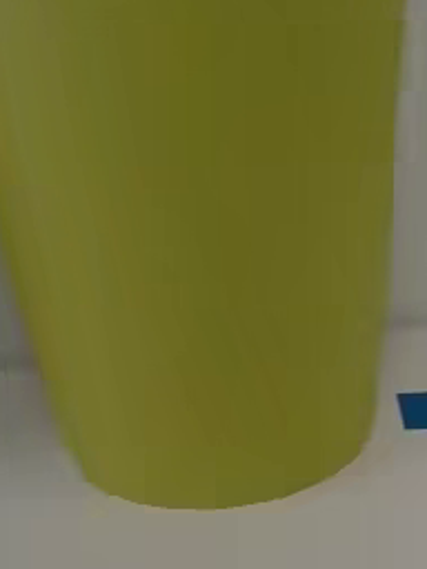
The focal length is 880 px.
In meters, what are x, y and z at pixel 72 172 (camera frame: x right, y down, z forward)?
(-0.050, -0.038, 0.320)

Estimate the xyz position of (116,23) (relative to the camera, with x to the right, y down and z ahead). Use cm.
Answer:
(-3.0, -8.0, 29.2)

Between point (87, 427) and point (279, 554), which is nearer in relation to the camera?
point (279, 554)

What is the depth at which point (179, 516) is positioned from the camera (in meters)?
0.372

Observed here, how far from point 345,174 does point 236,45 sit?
0.066 metres

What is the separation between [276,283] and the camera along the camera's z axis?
336 mm

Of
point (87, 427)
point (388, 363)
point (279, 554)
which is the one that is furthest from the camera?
point (388, 363)

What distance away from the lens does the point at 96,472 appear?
395mm

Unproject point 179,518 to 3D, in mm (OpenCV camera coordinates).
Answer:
(-15, 102, 370)

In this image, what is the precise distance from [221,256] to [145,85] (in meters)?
0.065

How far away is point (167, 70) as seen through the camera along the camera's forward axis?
298 millimetres

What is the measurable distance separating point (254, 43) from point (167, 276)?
0.282 ft

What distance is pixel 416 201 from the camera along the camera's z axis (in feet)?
1.692

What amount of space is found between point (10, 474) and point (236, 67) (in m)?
0.229

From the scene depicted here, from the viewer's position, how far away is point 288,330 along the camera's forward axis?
1.136 ft

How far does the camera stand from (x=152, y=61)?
0.973 feet

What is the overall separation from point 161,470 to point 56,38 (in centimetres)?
17.5

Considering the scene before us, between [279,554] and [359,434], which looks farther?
[359,434]

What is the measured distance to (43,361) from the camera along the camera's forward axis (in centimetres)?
39.3

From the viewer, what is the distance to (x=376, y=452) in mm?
405

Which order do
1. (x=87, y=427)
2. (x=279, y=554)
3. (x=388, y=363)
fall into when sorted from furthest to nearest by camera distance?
(x=388, y=363) → (x=87, y=427) → (x=279, y=554)

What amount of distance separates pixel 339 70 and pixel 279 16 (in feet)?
0.103
